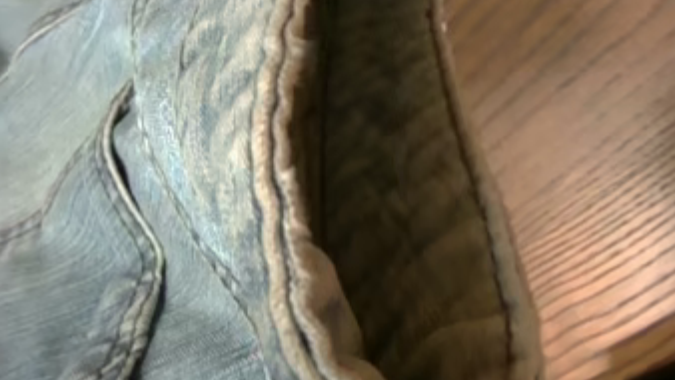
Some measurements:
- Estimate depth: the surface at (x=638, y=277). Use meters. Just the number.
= 0.272
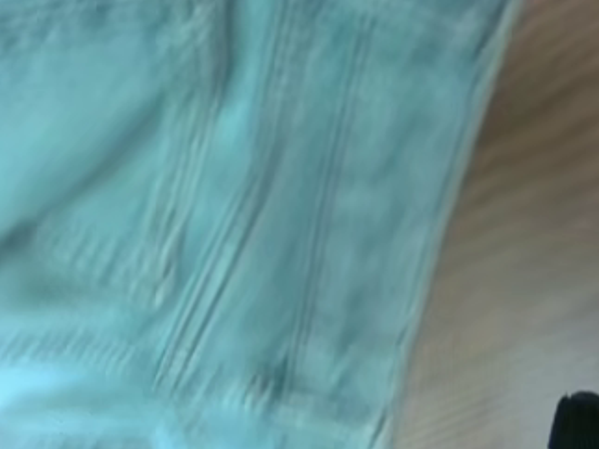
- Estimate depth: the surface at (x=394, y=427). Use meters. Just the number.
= 0.252
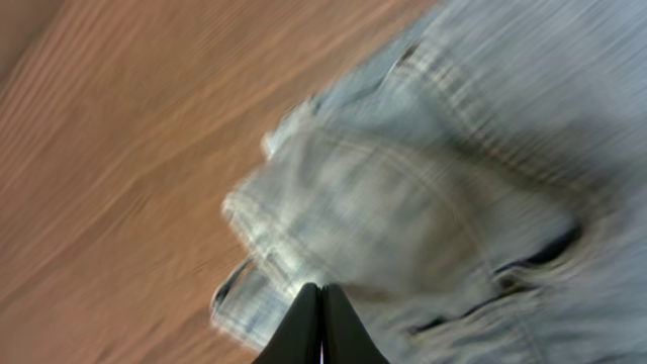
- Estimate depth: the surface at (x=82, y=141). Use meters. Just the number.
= 0.267
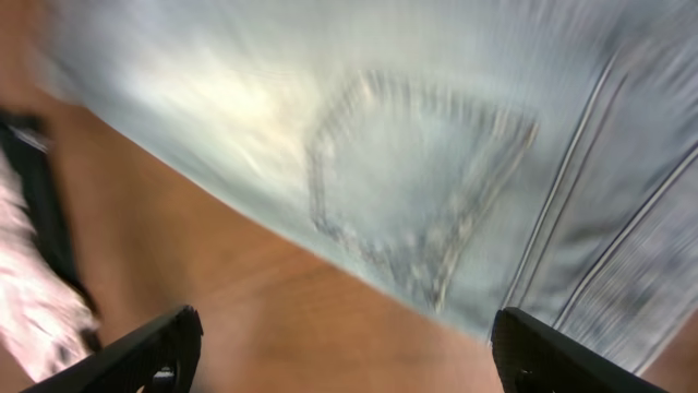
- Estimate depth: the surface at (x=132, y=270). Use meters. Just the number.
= 0.428
